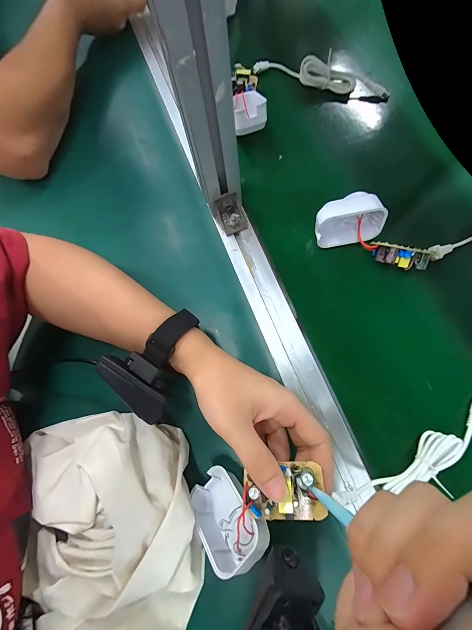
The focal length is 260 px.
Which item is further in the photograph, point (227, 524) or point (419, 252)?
point (419, 252)

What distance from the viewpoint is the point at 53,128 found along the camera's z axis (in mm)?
361

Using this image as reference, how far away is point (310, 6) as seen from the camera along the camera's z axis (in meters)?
0.518

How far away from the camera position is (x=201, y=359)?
0.742 feet

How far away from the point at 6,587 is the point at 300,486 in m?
0.217

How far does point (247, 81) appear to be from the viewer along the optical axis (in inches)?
14.68

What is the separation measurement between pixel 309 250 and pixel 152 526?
314mm

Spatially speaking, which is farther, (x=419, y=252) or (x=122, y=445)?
(x=419, y=252)

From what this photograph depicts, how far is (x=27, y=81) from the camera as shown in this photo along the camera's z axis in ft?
0.991

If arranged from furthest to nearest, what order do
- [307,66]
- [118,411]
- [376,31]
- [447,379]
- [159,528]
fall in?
[376,31], [307,66], [447,379], [118,411], [159,528]

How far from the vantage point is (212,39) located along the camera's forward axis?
169mm

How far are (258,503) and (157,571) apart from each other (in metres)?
0.092

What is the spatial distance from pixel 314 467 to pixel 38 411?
0.294 metres

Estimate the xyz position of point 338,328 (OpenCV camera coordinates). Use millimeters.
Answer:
(131, 17, 334)

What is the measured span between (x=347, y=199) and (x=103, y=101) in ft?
1.342

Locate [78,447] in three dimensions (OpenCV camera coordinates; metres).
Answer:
(-0.147, 0.122, 0.242)

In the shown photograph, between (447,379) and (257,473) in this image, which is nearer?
(257,473)

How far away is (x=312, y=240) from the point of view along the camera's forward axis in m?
0.324

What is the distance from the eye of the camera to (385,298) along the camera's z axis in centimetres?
31.8

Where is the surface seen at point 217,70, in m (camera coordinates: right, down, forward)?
(-0.013, -0.172, 0.184)

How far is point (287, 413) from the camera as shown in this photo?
0.675 ft

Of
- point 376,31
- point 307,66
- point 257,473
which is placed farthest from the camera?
point 376,31

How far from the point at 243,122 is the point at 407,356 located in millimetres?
346
